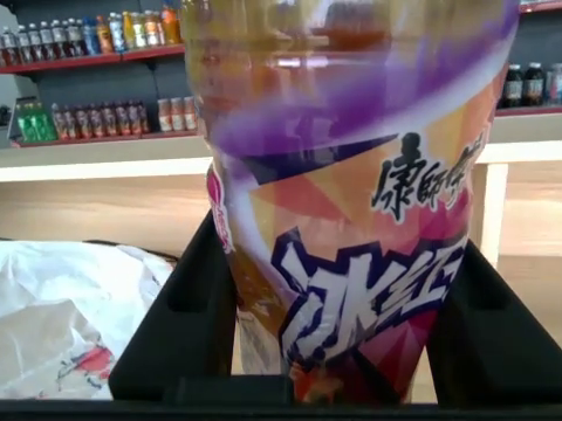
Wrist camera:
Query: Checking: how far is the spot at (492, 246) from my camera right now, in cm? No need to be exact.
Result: Around 39 cm
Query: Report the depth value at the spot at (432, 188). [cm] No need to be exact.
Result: Around 6 cm
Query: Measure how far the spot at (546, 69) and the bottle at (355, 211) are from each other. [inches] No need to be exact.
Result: Around 76 in
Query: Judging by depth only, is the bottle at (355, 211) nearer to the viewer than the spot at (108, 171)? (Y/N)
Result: Y
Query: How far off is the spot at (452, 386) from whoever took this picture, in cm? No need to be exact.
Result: Around 8 cm
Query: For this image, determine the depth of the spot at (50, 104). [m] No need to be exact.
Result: Around 2.18 m
